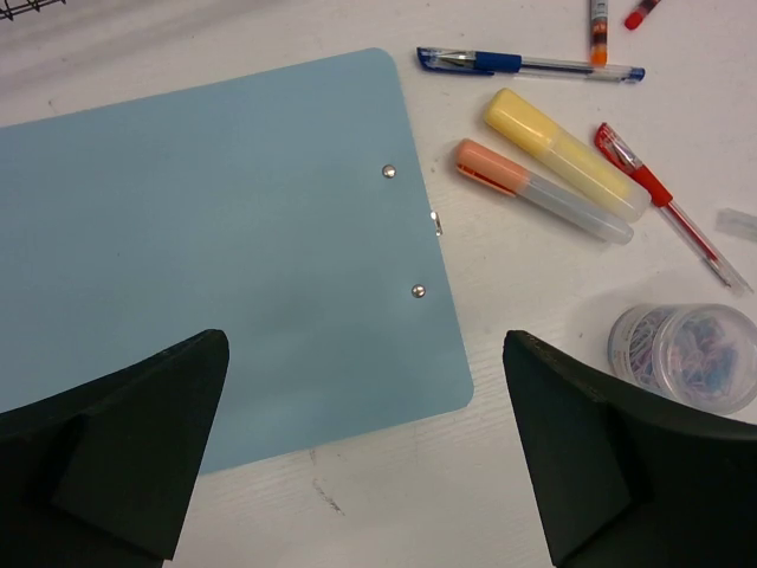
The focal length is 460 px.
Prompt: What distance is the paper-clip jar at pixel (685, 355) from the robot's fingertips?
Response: approximately 0.196 m

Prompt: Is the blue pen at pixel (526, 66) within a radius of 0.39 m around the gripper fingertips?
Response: yes

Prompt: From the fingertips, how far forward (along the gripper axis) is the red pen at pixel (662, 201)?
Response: approximately 0.147 m

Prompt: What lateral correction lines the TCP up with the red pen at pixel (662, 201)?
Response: right: 0.186 m

